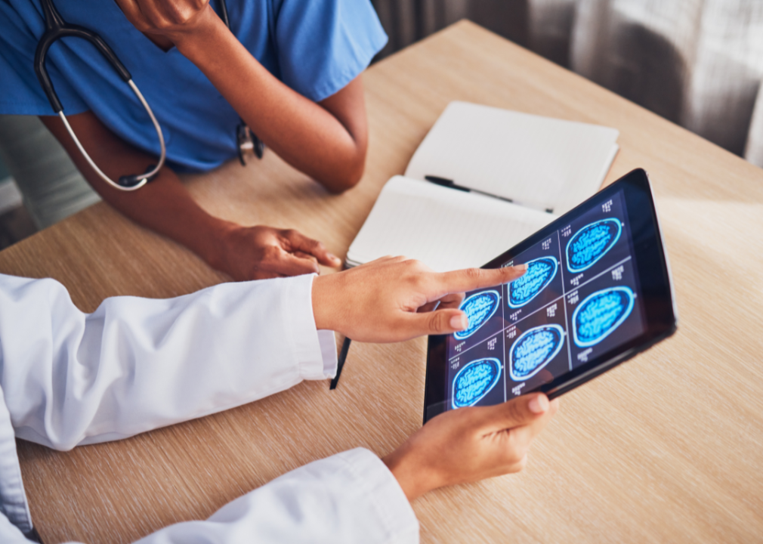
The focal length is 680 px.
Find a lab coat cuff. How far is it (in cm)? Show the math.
Location: (307, 335)
Edge pixels: (296, 278), (320, 379)
Size in the image = sqrt((320 - 296)^2 + (379 - 278)^2) = 104 px
Physical size ≈ 8.6 cm
Distance from the camera = focal length * physical size / size in the image = 680 * 8.6 / 104 = 56.2 cm
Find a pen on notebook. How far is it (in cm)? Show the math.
Location: (468, 190)
Edge pixels: (424, 177), (552, 212)
Size in the image = sqrt((552 - 424)^2 + (212 - 177)^2) = 133 px
Physical size ≈ 13.9 cm
Distance from the camera = focal length * physical size / size in the image = 680 * 13.9 / 133 = 71.1 cm
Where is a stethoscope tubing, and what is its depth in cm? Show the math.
Location: (139, 177)
Edge pixels: (58, 115), (165, 157)
Size in the image = sqrt((165 - 58)^2 + (157 - 115)^2) = 115 px
Physical size ≈ 11.9 cm
Distance from the camera = focal length * physical size / size in the image = 680 * 11.9 / 115 = 70.4 cm
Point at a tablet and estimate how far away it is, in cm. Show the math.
Location: (561, 307)
Edge pixels: (424, 416), (658, 227)
Size in the image = sqrt((658 - 424)^2 + (416 - 227)^2) = 301 px
Physical size ≈ 22.1 cm
Distance from the camera = focal length * physical size / size in the image = 680 * 22.1 / 301 = 49.9 cm
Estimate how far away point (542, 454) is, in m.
0.533
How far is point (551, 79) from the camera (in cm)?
79.7
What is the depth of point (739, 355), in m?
0.567
